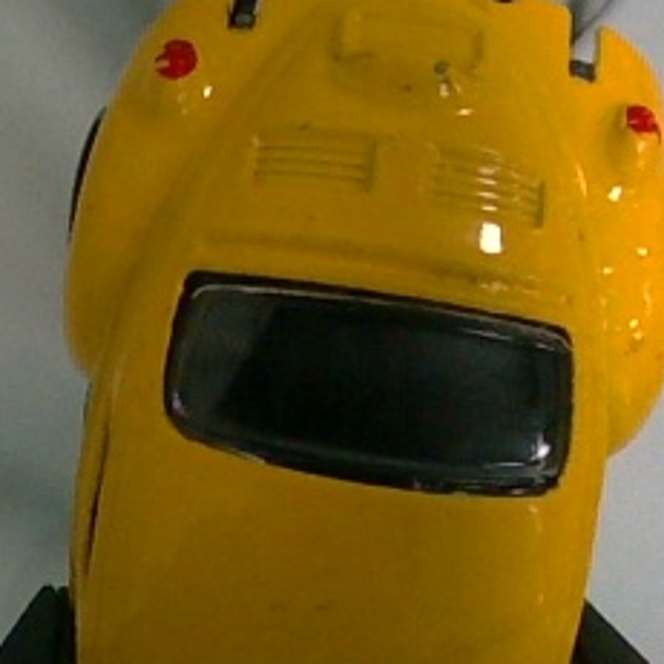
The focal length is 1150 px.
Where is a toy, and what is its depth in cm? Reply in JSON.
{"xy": [352, 513], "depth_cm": 7.3}
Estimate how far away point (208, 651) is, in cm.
7.6
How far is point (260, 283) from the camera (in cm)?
7.4
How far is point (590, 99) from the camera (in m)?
0.08
